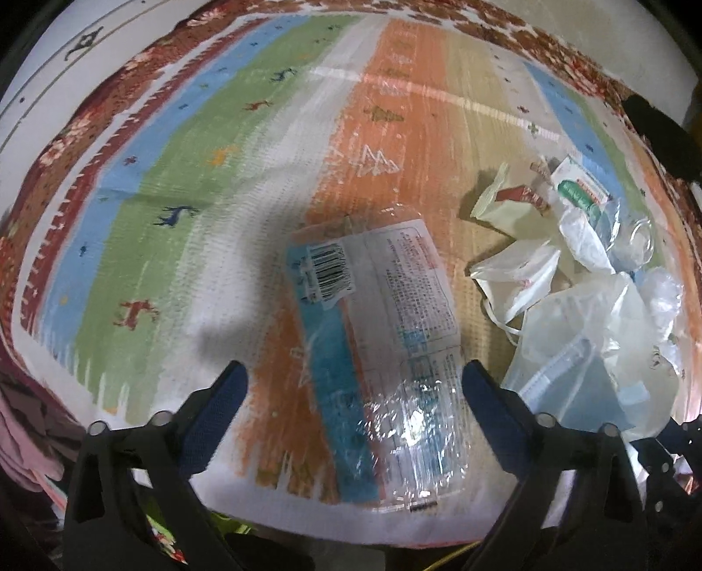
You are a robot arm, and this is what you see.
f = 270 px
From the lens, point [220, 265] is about 17.1 cm away.
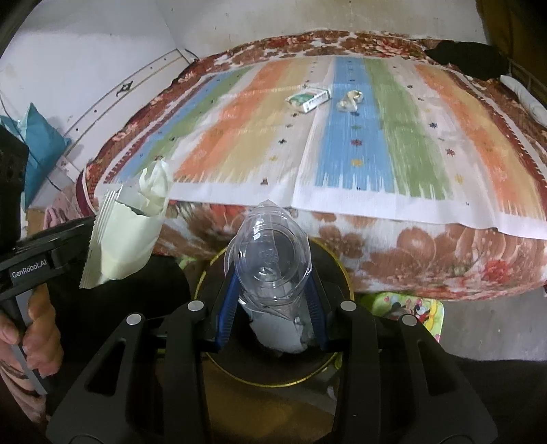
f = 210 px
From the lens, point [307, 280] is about 10.2 cm away.
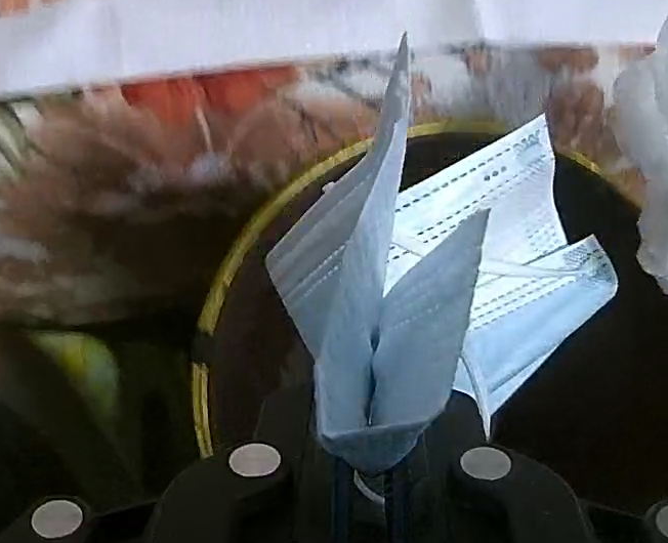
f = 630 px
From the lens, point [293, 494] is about 8.1 cm away.
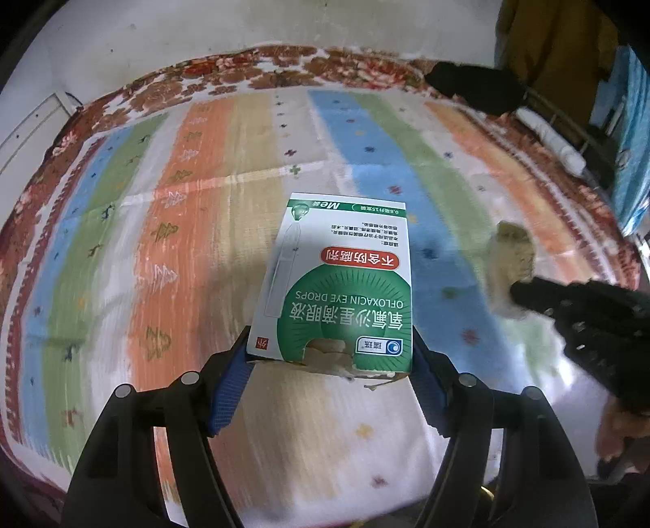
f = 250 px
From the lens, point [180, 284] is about 24.7 cm away.
